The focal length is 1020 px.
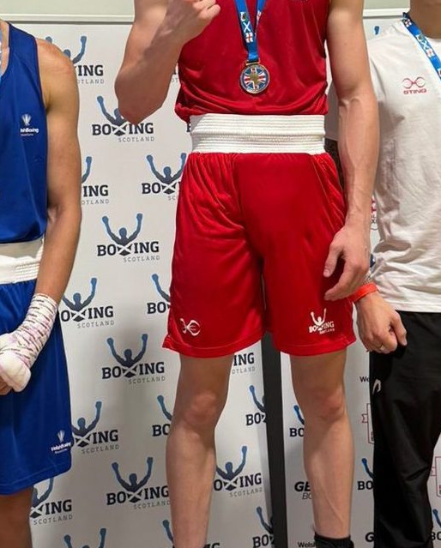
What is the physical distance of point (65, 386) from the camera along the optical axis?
2.19m

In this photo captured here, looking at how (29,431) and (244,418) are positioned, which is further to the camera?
(244,418)

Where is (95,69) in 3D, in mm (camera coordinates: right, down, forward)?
(-340, -560, 2883)

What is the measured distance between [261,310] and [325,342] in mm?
143

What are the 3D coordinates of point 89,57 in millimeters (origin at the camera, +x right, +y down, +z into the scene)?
(-355, -591, 2878)

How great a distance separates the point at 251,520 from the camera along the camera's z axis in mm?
2971

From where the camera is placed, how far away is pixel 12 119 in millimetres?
2128

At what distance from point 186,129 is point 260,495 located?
109cm

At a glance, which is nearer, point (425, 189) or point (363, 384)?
point (425, 189)

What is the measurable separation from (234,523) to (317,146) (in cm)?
138

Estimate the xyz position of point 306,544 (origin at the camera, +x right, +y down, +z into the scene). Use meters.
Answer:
(0.25, 0.80, 2.97)

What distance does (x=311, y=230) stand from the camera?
6.36ft

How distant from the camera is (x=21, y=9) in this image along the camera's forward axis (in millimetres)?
3166

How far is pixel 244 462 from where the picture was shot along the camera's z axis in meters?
2.96

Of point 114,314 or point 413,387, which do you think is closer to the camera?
point 413,387

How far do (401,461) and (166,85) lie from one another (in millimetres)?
908

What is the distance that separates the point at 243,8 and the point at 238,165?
0.29 meters

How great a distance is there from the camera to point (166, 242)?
2925 mm

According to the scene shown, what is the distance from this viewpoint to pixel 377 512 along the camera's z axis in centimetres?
221

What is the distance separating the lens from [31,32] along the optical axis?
284 centimetres

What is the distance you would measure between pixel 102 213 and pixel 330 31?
3.51 ft
